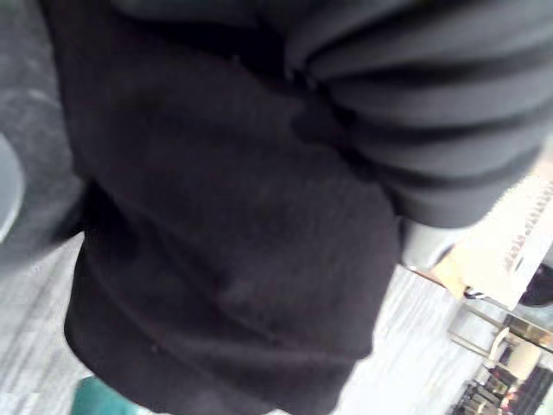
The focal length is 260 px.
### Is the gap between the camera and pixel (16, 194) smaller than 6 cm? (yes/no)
No.

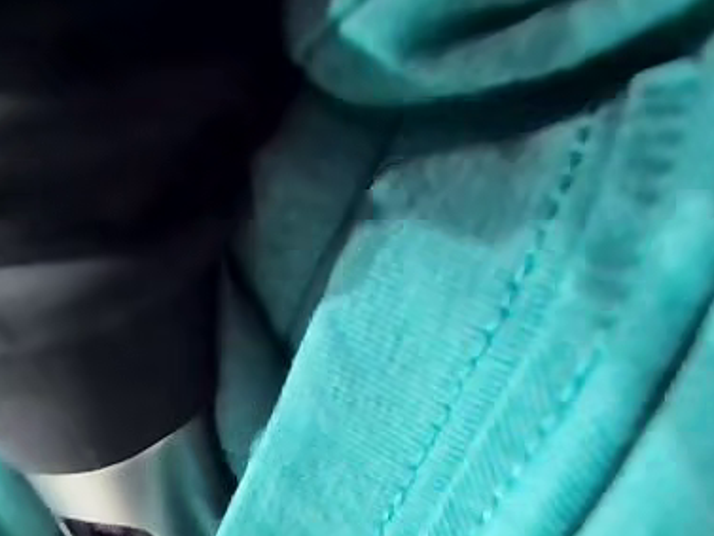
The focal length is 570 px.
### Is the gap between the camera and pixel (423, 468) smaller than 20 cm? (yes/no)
Yes.

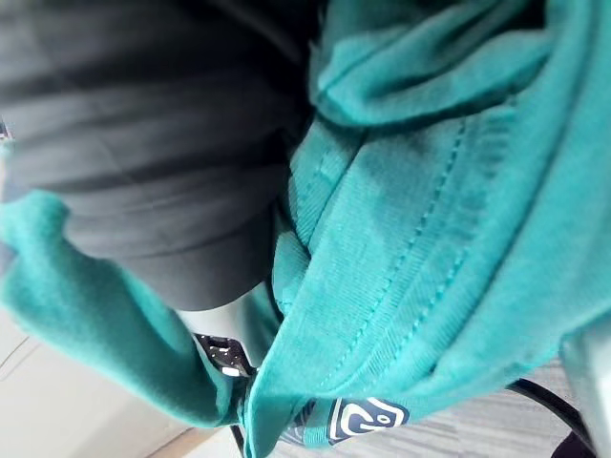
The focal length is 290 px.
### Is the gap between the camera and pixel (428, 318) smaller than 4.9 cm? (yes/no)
No.

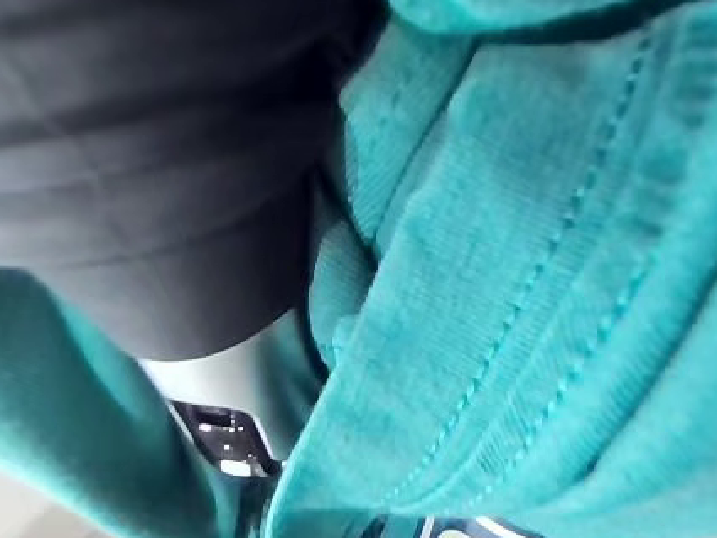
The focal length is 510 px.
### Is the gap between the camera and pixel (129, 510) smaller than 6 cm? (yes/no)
No.

